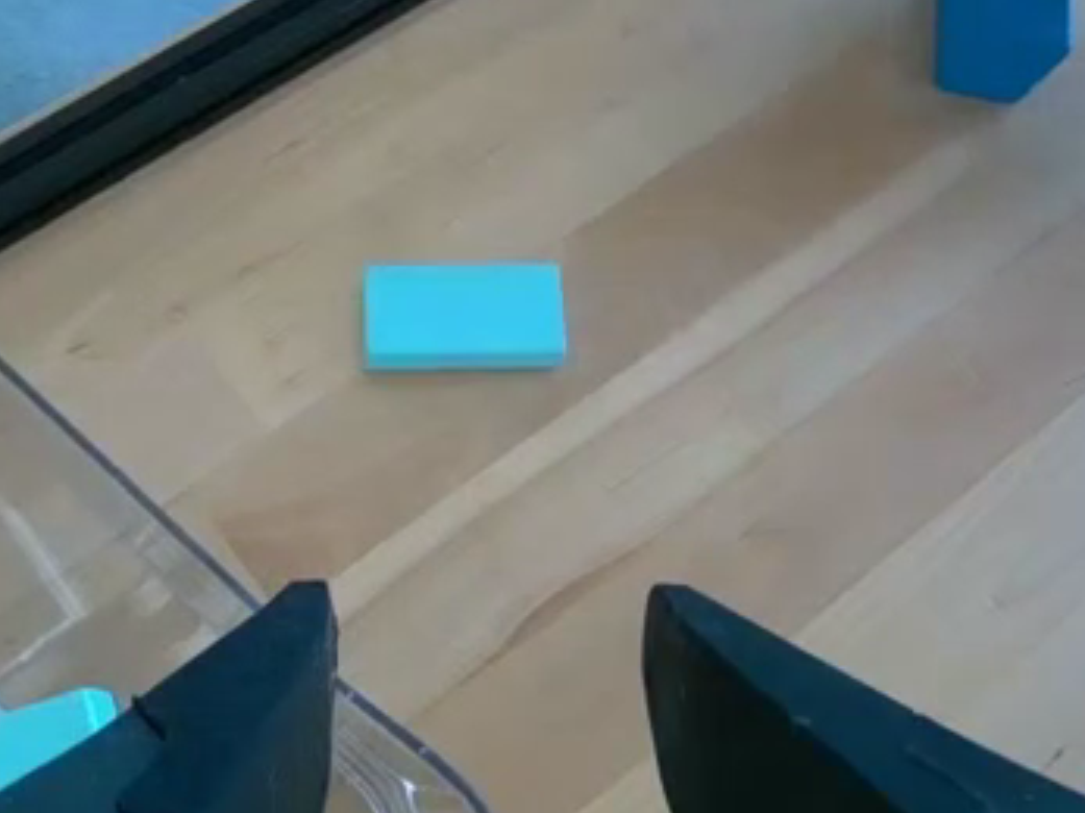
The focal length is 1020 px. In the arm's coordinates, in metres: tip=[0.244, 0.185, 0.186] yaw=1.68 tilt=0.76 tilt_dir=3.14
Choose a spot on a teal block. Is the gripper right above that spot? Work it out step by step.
Teal block: at (23, 736)
Spot straight below the gripper: (367, 797)
Error right in the image ~ -0.090 m
Error up in the image ~ 0.013 m
Image right, in the arm's axes = (cos(yaw), sin(yaw)) = (cos(1.68), sin(1.68)) = (-0.109, 0.994)
Image up, in the arm's axes = (-sin(yaw), cos(yaw)) = (-0.994, -0.109)
Move = error right * image right + error up * image up = -0.090 * (-0.109, 0.994) + 0.013 * (-0.994, -0.109) = (-0.003, -0.091) m
Goal = tip + move = (0.244, 0.185) + (-0.003, -0.091) = (0.241, 0.094) m
Length of the move = sqrt((-0.003)**2 + (-0.091)**2) = 0.091 m
Lined up (within 0.02 m)? 0.091 >= 0.02, so no
